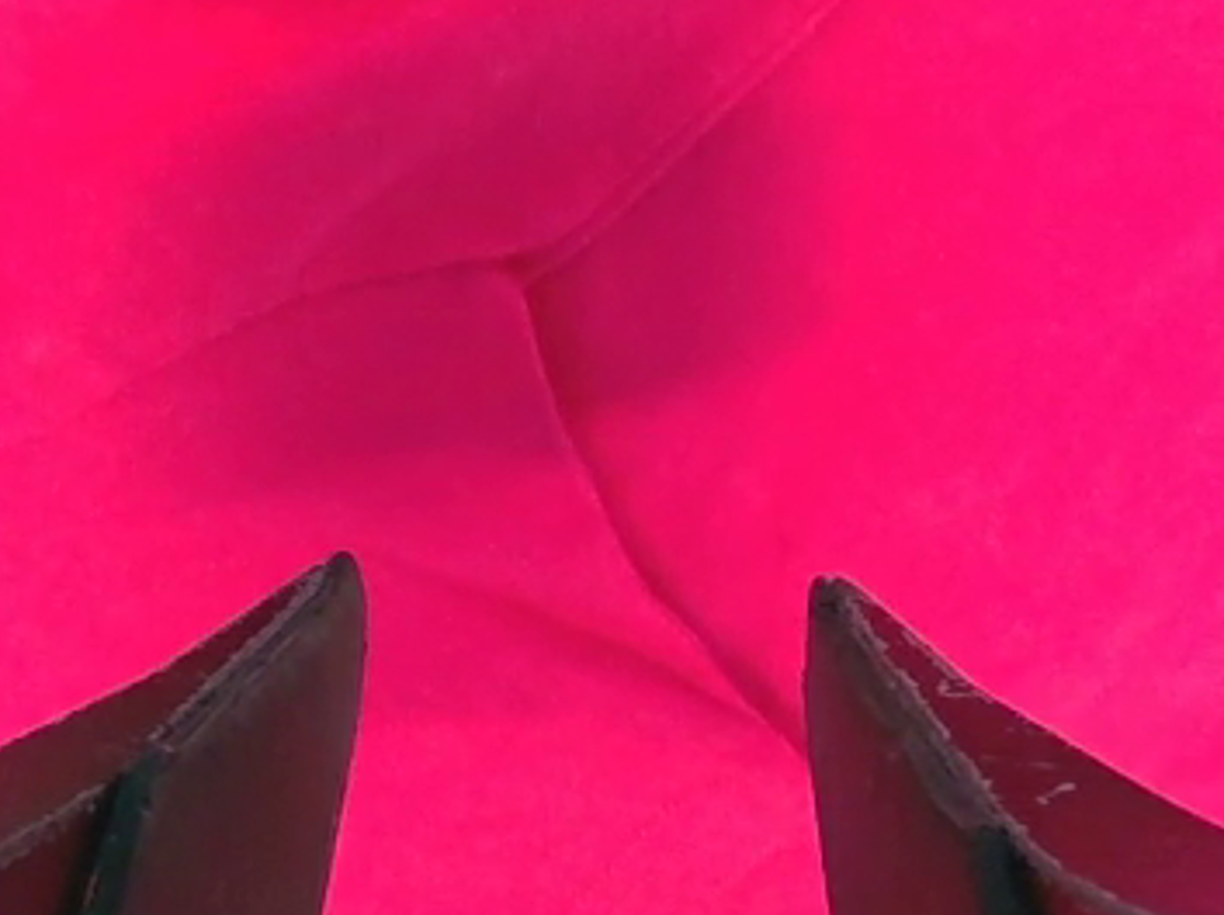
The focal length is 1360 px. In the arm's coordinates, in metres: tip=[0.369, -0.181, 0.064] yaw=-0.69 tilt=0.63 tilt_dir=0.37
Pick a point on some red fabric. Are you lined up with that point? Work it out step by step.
Red fabric: at (1062, 119)
Spot straight below the gripper: (489, 463)
Gap right in the image ≈ 0.089 m
Gap up in the image ≈ 0.045 m
Image right, in the arm's axes = (cos(yaw), sin(yaw)) = (cos(-0.69), sin(-0.69)) = (0.771, -0.637)
Image up, in the arm's axes = (-sin(yaw), cos(yaw)) = (0.637, 0.771)
Move = gap right * image right + gap up * image up = 0.089 * (0.771, -0.637) + 0.045 * (0.637, 0.771) = (0.097, -0.022) m
Goal = tip + move = (0.369, -0.181) + (0.097, -0.022) = (0.466, -0.203) m
Distance to move = sqrt(0.097^2 + (-0.022)^2) = 0.099 m
Lined up (within 0.02 m)? 0.099 >= 0.02, so no
